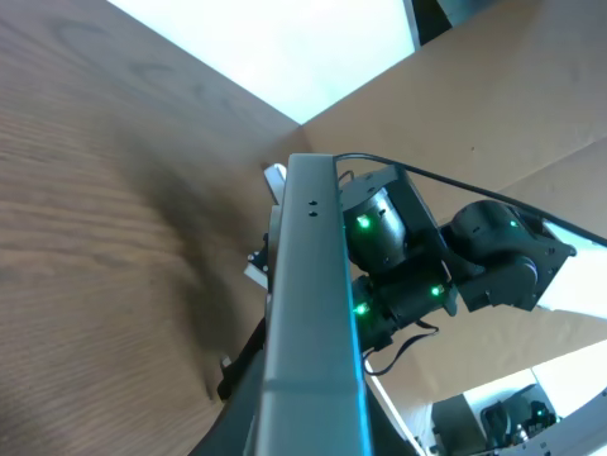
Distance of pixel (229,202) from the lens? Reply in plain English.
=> Pixel (229,202) sits about 0.558 m away.
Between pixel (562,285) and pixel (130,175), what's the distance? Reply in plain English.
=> Just about 0.385 m.
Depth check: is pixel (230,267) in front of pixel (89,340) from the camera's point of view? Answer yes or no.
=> No
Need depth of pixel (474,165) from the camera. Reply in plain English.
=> That's 0.984 m.
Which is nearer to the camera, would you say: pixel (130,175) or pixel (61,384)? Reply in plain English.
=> It looks like pixel (61,384) is nearer.
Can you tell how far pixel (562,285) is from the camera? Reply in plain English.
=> It's roughly 0.300 m from the lens.
